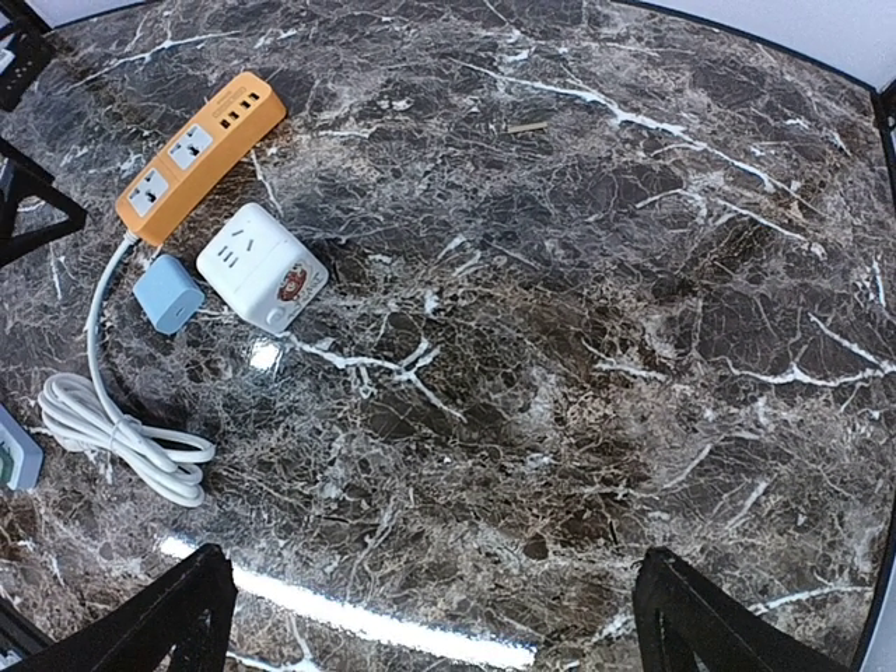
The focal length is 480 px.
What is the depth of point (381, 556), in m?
0.281
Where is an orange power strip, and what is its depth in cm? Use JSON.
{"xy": [241, 115], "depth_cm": 32.6}
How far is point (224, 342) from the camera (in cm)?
32.2
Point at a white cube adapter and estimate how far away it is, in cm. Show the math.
Pixel: (262, 272)
Endpoints: (229, 304), (293, 235)
Apparent span = sqrt((293 - 229)^2 + (304 - 235)^2) = 94 px
Real span: about 5.6 cm
Depth = focal length * real span / apparent span = 480 * 5.6 / 94 = 28.6 cm
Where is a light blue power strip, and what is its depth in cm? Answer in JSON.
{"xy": [23, 462], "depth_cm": 29.8}
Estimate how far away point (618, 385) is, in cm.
28.7
